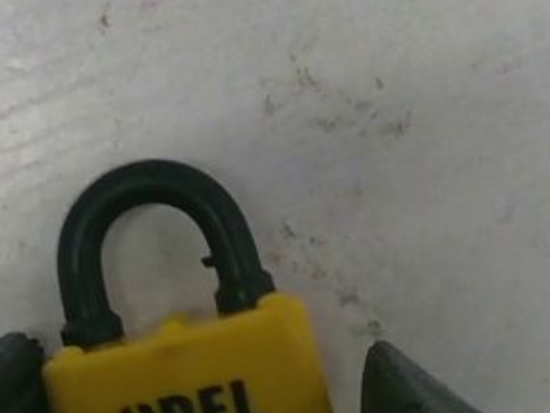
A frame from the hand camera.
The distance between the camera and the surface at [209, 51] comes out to 152 mm.
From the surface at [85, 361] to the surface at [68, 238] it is 24 mm.
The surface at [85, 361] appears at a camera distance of 130 mm.
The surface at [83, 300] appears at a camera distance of 142 mm.
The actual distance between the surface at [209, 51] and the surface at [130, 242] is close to 37 mm.
